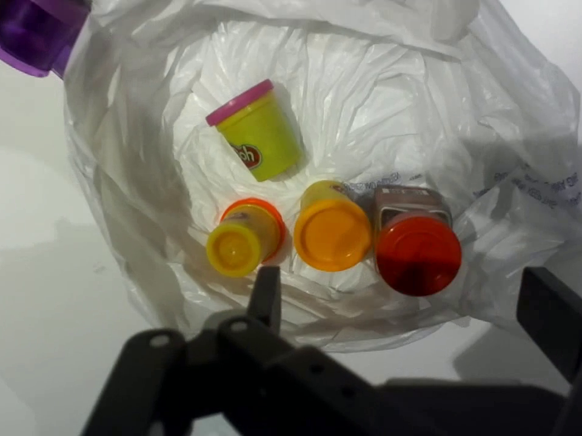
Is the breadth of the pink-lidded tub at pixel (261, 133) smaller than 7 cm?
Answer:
Yes
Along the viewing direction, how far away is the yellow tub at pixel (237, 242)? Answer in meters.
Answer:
0.292 m
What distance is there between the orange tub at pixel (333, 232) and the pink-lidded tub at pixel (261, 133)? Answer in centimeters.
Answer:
7.9 cm
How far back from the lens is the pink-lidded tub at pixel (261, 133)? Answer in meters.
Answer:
0.286 m
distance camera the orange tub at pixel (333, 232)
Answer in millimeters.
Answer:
277 mm
